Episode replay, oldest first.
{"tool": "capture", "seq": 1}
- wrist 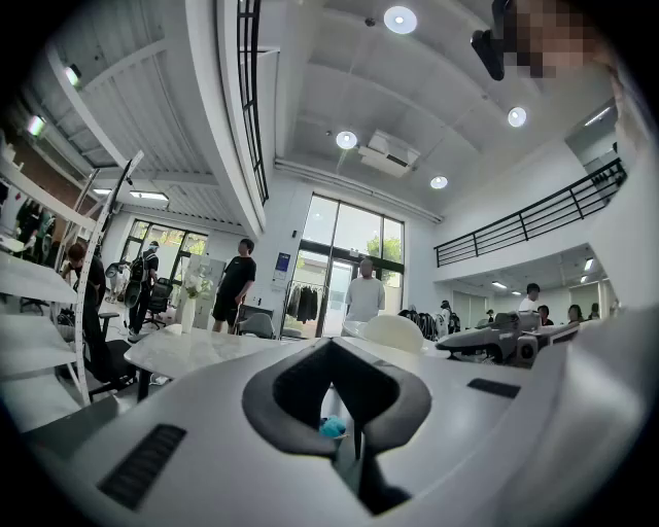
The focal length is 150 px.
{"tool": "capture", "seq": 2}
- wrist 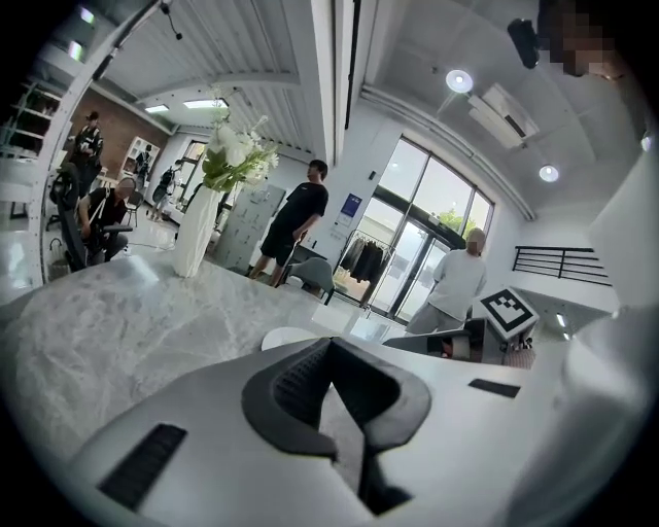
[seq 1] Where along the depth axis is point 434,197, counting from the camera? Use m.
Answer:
approximately 5.17 m
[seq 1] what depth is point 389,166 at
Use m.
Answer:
approximately 3.96 m
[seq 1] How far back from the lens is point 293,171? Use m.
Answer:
approximately 4.20 m
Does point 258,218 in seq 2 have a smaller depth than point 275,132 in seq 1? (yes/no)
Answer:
yes
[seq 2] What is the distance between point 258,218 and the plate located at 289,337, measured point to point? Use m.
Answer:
approximately 2.89 m
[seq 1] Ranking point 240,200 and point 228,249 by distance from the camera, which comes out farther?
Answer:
point 228,249
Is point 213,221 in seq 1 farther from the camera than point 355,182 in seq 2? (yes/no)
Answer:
yes
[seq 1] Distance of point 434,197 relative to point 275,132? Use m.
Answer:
approximately 5.88 m
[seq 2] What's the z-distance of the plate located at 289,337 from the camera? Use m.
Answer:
approximately 0.31 m
